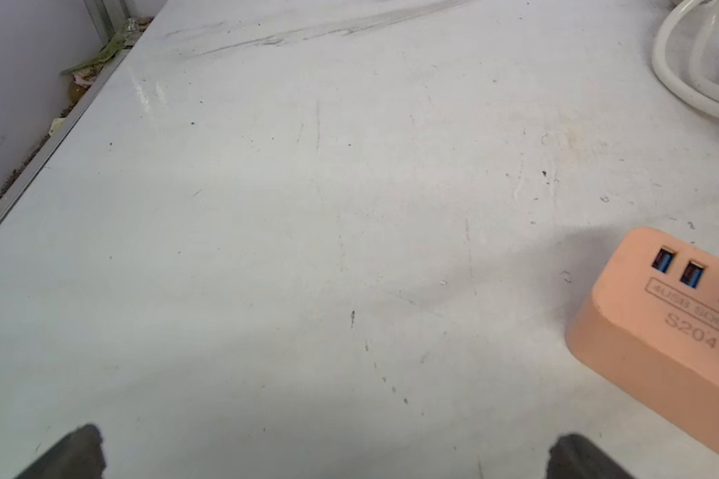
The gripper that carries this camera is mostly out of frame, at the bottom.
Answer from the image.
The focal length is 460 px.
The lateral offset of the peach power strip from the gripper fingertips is 0.122 m to the right.
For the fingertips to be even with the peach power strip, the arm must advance 0.058 m.
